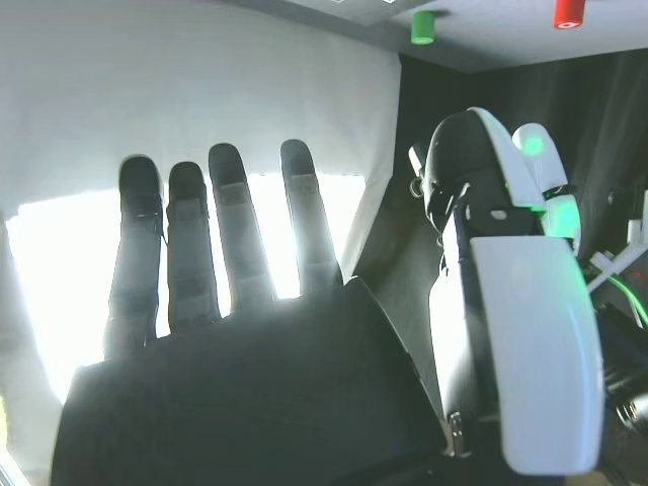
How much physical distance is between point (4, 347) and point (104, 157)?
28.4 centimetres

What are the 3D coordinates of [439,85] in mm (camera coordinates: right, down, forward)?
(255, -392, 711)

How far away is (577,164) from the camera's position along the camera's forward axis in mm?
661

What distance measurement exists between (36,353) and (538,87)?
99.9cm

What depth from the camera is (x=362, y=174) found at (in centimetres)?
65.0

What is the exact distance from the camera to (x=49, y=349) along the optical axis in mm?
422

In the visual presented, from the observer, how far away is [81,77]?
1.143ft

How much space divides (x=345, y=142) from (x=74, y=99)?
41.0cm

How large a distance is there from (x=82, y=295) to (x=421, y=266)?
75.1cm

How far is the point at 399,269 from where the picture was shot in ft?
3.00

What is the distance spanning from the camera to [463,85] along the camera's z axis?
750 mm

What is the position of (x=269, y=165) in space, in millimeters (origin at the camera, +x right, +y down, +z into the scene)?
(-90, -152, 518)

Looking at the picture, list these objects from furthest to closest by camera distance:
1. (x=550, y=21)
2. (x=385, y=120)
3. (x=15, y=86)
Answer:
(x=385, y=120) > (x=550, y=21) > (x=15, y=86)

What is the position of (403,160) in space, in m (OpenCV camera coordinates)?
(0.173, -0.224, 0.722)

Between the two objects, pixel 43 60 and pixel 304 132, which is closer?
pixel 43 60

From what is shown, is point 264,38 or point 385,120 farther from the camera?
point 385,120

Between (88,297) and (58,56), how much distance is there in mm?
290

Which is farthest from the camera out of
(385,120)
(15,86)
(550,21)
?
(385,120)

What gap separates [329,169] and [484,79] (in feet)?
1.48

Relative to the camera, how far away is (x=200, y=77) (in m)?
0.42

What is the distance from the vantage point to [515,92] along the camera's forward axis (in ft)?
2.23

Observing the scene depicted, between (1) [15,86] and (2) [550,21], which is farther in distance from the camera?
(2) [550,21]

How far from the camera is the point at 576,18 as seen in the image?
35.4 cm
